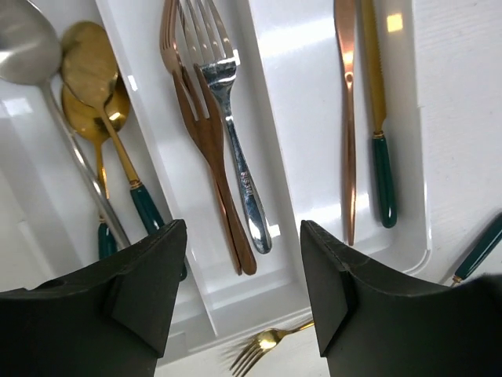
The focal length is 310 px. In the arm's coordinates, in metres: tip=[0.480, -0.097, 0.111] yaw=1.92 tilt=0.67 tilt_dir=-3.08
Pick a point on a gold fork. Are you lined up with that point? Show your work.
Gold fork: at (263, 342)
Going straight down, the gripper lands at: (221, 188)
Offset right in the picture ≈ 0.036 m
Offset up in the picture ≈ -0.156 m
Picture right, in the arm's axes = (cos(yaw), sin(yaw)) = (cos(1.92), sin(1.92)) = (-0.342, 0.940)
Picture up, in the arm's axes = (-sin(yaw), cos(yaw)) = (-0.940, -0.342)
Move = offset right · picture right + offset up · picture up = 0.036 · (-0.342, 0.940) + (-0.156) · (-0.940, -0.342) = (0.134, 0.087) m
New position = tip + move = (0.480, -0.097) + (0.134, 0.087) = (0.614, -0.010) m
Distance to move = √(0.134² + 0.087²) = 0.160 m
Lined up (within 0.02 m)? 0.160 ≥ 0.02, so no
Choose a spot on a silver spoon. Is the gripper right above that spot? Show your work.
Silver spoon: at (30, 47)
Going straight down, the gripper lands at: (221, 188)
Offset right in the picture ≈ -0.104 m
Offset up in the picture ≈ 0.090 m
Picture right, in the arm's axes = (cos(yaw), sin(yaw)) = (cos(1.92), sin(1.92)) = (-0.342, 0.940)
Picture up, in the arm's axes = (-sin(yaw), cos(yaw)) = (-0.940, -0.342)
Move = offset right · picture right + offset up · picture up = -0.104 · (-0.342, 0.940) + 0.090 · (-0.940, -0.342) = (-0.049, -0.129) m
New position = tip + move = (0.480, -0.097) + (-0.049, -0.129) = (0.431, -0.226) m
Distance to move = √((-0.049)² + (-0.129)²) = 0.138 m
Lined up (within 0.02 m)? 0.138 ≥ 0.02, so no
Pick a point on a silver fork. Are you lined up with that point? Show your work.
Silver fork: at (218, 64)
Going straight down, the gripper lands at: (221, 188)
Offset right in the picture ≈ 0.000 m
Offset up in the picture ≈ 0.084 m
Picture right, in the arm's axes = (cos(yaw), sin(yaw)) = (cos(1.92), sin(1.92)) = (-0.342, 0.940)
Picture up, in the arm's axes = (-sin(yaw), cos(yaw)) = (-0.940, -0.342)
Move = offset right · picture right + offset up · picture up = 0.000 · (-0.342, 0.940) + 0.084 · (-0.940, -0.342) = (-0.079, -0.029) m
New position = tip + move = (0.480, -0.097) + (-0.079, -0.029) = (0.401, -0.126) m
Distance to move = √((-0.079)² + (-0.029)²) = 0.084 m
Lined up (within 0.02 m)? 0.084 ≥ 0.02, so no
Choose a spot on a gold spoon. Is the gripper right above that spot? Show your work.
Gold spoon: at (84, 119)
Going straight down, the gripper lands at: (221, 188)
Offset right in the picture ≈ -0.085 m
Offset up in the picture ≈ 0.051 m
Picture right, in the arm's axes = (cos(yaw), sin(yaw)) = (cos(1.92), sin(1.92)) = (-0.342, 0.940)
Picture up, in the arm's axes = (-sin(yaw), cos(yaw)) = (-0.940, -0.342)
Move = offset right · picture right + offset up · picture up = -0.085 · (-0.342, 0.940) + 0.051 · (-0.940, -0.342) = (-0.019, -0.097) m
New position = tip + move = (0.480, -0.097) + (-0.019, -0.097) = (0.461, -0.194) m
Distance to move = √((-0.019)² + (-0.097)²) = 0.099 m
Lined up (within 0.02 m)? 0.099 ≥ 0.02, so no
